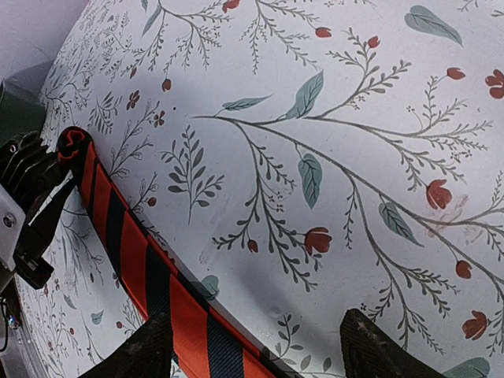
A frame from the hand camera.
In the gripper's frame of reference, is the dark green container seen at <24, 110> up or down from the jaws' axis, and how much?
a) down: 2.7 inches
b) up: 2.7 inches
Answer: b
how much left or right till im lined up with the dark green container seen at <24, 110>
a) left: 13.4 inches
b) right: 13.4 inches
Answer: a
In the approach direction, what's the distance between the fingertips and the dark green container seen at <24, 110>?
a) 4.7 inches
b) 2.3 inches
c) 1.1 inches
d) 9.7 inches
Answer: d
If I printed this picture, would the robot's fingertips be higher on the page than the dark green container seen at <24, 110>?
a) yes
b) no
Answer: b
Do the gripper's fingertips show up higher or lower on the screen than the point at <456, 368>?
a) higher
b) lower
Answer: a
